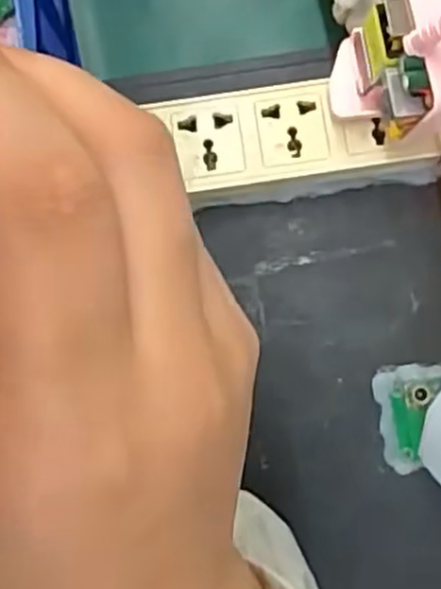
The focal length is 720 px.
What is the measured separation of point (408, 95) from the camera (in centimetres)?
30.9

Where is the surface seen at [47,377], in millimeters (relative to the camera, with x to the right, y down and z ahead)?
(-25, 12, 112)

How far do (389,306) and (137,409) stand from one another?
295mm

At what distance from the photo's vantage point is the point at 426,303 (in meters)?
0.392

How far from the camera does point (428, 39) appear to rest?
11.31 inches

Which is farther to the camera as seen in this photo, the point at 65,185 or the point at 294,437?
the point at 294,437

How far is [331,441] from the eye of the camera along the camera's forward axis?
0.391 metres

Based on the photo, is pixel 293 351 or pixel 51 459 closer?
pixel 51 459

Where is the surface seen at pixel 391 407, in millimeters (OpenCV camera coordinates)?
(91, 59, 384)

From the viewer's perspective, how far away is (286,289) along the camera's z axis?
0.399 meters

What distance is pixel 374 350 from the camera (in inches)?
15.46

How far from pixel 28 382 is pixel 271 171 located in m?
0.278

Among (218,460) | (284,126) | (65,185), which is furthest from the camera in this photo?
(284,126)

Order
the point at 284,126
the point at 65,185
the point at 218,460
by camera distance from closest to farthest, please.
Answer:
the point at 65,185 < the point at 218,460 < the point at 284,126

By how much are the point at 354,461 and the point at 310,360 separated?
5.8 centimetres

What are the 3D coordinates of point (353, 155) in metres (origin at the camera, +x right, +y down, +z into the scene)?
(0.070, -0.073, 0.370)

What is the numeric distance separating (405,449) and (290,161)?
0.532 ft

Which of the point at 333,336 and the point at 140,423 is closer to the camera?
the point at 140,423

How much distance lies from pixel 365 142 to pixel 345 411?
0.474 ft

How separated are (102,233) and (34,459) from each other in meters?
0.036

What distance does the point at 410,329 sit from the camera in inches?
15.39

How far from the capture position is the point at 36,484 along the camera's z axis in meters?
0.117

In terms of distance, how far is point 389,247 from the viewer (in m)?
0.397
